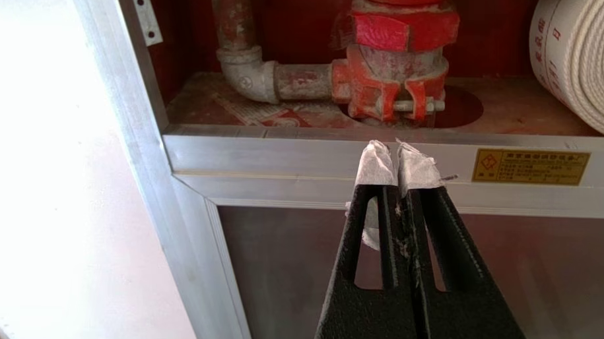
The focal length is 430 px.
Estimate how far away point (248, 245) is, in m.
0.441
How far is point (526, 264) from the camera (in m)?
0.441
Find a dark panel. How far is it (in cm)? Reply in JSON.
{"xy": [563, 305], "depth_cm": 48.1}
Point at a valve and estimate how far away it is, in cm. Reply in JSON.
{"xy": [401, 22], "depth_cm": 34.4}
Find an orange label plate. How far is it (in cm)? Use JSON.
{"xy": [531, 165], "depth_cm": 36.7}
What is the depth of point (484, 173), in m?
0.373
